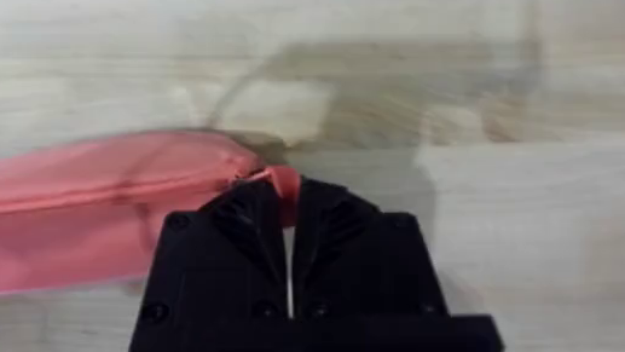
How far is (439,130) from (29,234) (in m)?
0.240

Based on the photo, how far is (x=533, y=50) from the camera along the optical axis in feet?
0.910

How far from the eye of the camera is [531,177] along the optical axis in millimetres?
285

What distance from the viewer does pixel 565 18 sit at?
0.276 meters

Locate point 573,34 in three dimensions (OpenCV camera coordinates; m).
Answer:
(0.160, -0.087, 0.277)

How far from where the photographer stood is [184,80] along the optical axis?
27.4 cm

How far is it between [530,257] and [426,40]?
15.2cm

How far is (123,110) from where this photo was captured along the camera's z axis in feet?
0.904

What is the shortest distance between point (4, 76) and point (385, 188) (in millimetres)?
254

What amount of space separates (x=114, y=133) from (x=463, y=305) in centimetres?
25.0

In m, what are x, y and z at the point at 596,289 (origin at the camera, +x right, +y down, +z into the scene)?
(0.179, 0.072, 0.294)

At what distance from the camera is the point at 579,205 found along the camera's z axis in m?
0.288

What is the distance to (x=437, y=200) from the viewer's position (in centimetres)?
28.5

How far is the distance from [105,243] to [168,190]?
0.051 metres

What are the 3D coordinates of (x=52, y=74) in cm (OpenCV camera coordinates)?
(-16.7, -6.5, 27.2)

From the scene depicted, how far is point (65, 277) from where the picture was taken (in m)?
0.240

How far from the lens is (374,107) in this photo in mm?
279

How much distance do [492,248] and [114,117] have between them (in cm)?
25.5
